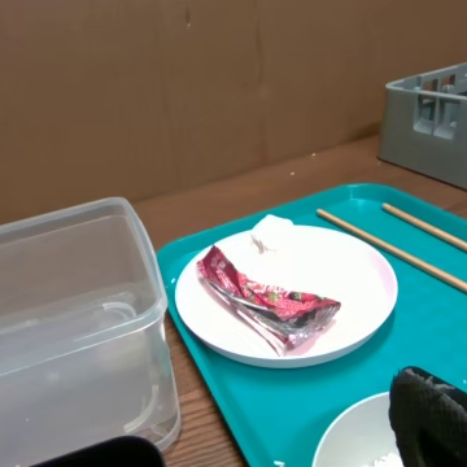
Give the horizontal offset in the image from the fingertips to the red wrapper. [centimeters]
=> 8.6 centimeters right
Suppose you drive the end effector forward by 10 centimeters. Would you still come up short of the red wrapper?
=> Yes
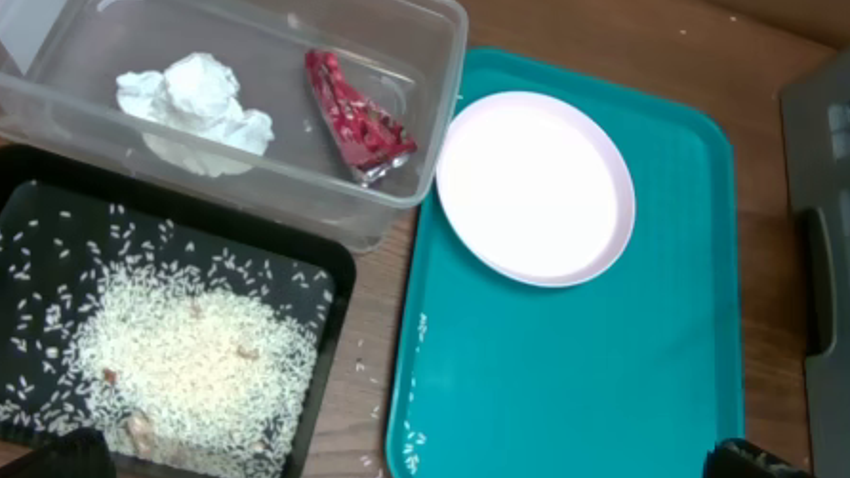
Give the horizontal offset in the image from the fingertips to the black tray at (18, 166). [centimeters]
=> 27.9 centimeters left
Suppose you drive the end effector forward by 20 centimeters. Would you still come up short of the black tray?
=> Yes
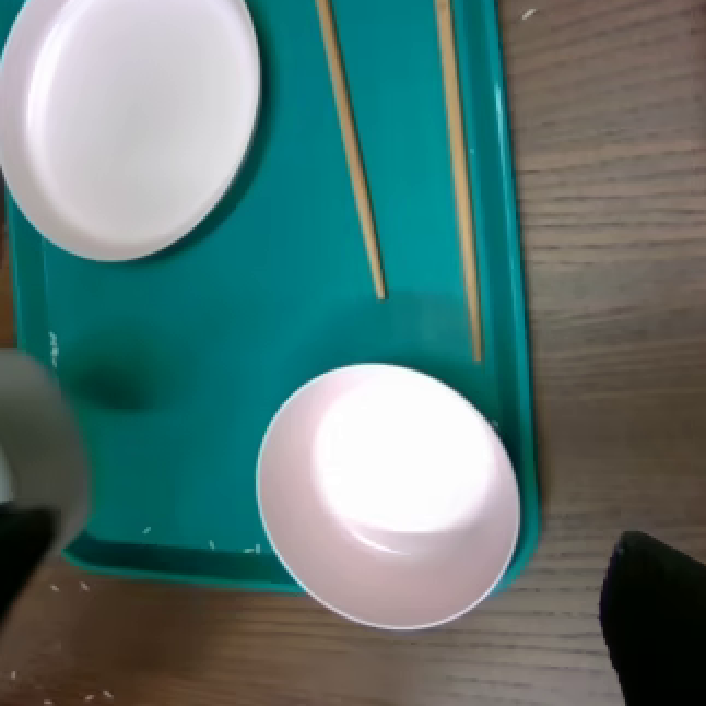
Give the horizontal offset in the image from the fingertips to the plate at (127, 92). [centimeters]
=> 8.3 centimeters left
Suppose you drive the end effector forward by 20 centimeters. Would you still come up short of the plate at (127, 92)?
=> Yes
